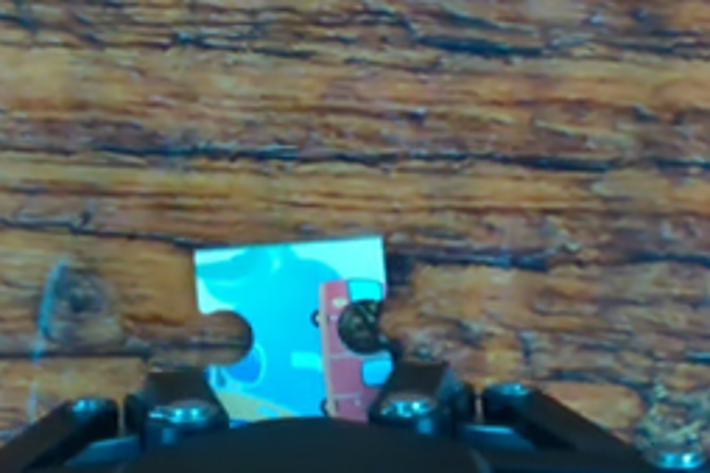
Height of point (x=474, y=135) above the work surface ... 0.0 cm
